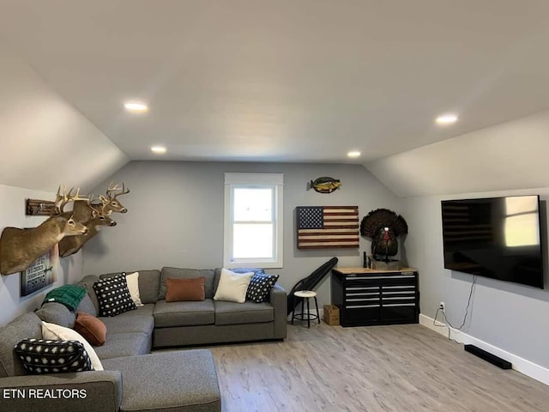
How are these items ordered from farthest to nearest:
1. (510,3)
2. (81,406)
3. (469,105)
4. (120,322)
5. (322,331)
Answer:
(322,331)
(120,322)
(469,105)
(81,406)
(510,3)

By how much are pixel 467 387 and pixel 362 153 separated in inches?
114

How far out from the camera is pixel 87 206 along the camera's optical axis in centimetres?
443

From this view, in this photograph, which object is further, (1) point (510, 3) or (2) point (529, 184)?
(2) point (529, 184)

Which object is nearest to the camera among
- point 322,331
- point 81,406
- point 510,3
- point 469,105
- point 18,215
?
point 510,3

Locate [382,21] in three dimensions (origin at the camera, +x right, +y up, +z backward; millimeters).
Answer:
(463, 791, -1566)

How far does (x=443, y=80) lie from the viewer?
224 centimetres

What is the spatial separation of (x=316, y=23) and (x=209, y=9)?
0.46 metres

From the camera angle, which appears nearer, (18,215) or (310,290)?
(18,215)

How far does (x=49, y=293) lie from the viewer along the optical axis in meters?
3.50

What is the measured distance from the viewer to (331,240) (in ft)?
18.9

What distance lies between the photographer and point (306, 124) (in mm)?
3311

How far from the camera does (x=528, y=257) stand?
361cm

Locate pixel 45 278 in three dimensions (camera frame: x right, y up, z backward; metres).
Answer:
(-2.41, -0.76, -3.84)

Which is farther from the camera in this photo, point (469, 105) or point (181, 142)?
point (181, 142)

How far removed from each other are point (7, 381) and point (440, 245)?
4922 millimetres

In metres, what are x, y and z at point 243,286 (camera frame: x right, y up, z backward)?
(-0.42, -1.07, -4.86)

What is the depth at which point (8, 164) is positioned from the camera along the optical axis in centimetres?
274

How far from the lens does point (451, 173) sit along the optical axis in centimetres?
443

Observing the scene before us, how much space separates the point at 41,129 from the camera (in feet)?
8.73

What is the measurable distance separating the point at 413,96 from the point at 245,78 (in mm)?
1199

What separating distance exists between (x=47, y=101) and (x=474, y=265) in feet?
14.8

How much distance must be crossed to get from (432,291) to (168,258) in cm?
389
